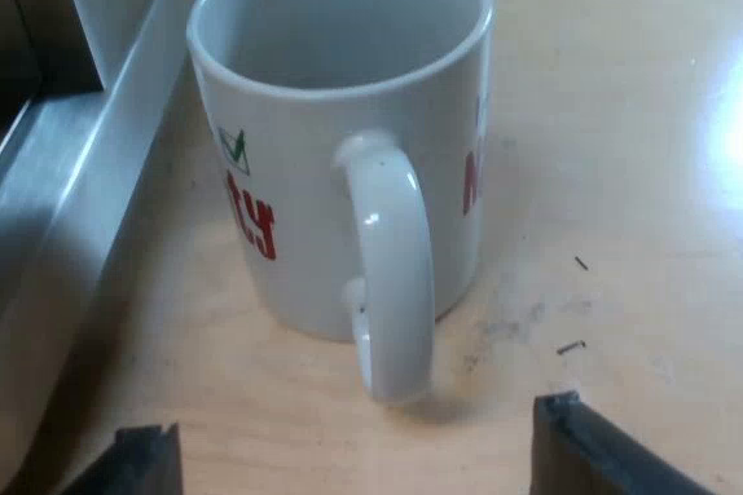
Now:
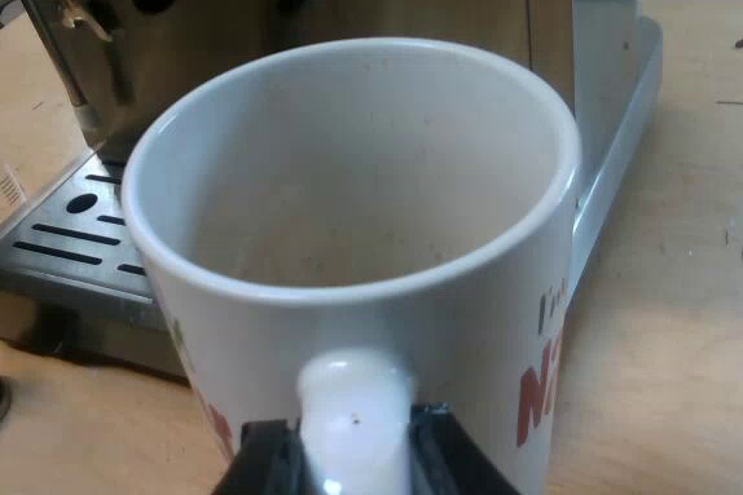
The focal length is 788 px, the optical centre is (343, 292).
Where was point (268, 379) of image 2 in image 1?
moved
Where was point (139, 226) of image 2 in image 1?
moved
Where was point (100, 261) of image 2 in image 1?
out of view
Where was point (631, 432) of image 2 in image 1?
[218, 367]
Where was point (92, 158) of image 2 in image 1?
out of view
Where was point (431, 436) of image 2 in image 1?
on the gripper
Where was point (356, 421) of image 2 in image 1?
moved
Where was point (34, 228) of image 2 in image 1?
out of view
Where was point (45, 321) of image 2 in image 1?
out of view
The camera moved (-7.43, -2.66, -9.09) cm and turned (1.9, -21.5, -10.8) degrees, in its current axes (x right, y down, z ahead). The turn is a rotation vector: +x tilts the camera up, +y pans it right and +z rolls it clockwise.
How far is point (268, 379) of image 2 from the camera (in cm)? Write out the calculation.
In image 1: it moved, so can't triangulate
Depth by eye ≈ 14.0 cm
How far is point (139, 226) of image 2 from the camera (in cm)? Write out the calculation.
In image 1: it moved, so can't triangulate
Depth by eye ≈ 14.6 cm
